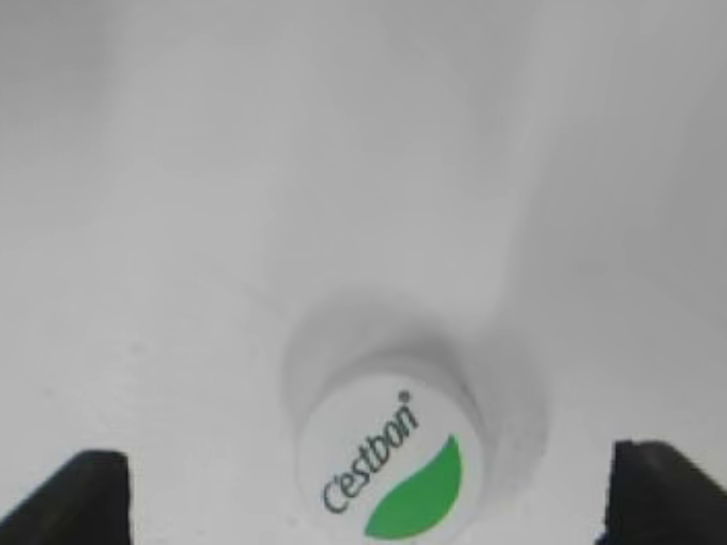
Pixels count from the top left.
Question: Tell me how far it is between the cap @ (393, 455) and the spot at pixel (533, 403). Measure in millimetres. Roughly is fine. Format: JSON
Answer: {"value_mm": 25}

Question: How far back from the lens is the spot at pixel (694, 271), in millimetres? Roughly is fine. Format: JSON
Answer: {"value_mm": 153}

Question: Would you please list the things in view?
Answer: A white cap with green and black printing, a pale surface and two dark gripper fingertips.

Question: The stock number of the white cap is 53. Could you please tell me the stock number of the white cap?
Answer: It is 53.

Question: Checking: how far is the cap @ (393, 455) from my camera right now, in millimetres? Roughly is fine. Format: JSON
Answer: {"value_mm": 151}

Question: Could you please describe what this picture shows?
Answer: A round white cap with the word C'estbon and a green leaf-like shape on it sits on a plain pale surface, with dark gripper fingertips at the lower left and right edges.

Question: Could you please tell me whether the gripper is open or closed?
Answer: The gripper is open.

